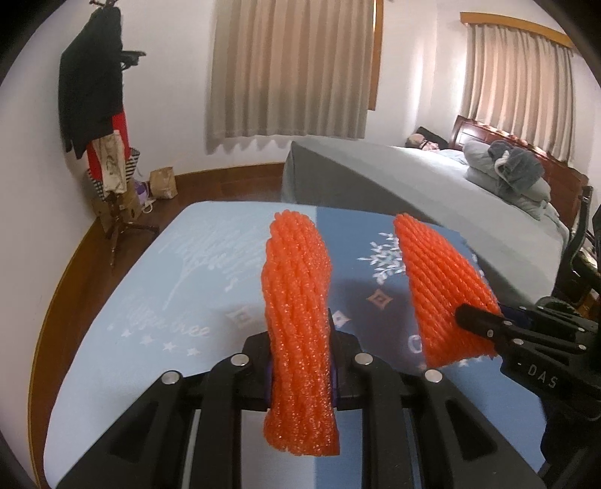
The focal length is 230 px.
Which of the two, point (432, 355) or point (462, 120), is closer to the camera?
point (432, 355)

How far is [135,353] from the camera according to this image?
0.577ft

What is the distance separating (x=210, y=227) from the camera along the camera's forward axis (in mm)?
374

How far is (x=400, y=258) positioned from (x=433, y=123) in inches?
120.89

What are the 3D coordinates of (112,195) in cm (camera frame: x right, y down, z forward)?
(-105.1, -34.5, 94.0)

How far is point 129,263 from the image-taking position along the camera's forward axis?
3.385 ft

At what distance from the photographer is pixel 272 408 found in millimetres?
63

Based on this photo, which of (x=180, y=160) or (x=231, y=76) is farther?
(x=180, y=160)

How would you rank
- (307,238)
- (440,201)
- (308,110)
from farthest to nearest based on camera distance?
(308,110) → (440,201) → (307,238)

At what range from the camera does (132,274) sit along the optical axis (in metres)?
0.266

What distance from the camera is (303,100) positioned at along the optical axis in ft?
5.564

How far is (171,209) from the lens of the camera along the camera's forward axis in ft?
5.117

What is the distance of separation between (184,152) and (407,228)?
2002 millimetres

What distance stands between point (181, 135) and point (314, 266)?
202.1 centimetres

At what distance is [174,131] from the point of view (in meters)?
1.493

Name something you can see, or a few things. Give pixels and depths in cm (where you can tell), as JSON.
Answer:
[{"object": "paper bag", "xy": [163, 182], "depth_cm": 159.3}, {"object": "coat rack", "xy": [109, 151]}, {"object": "grey bed", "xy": [432, 196], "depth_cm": 76.6}, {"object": "narrow sleeve", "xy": [297, 286], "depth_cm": 9.6}]

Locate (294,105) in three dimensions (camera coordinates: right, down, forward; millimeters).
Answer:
(-50, -1317, 1696)

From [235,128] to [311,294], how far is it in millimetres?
1953
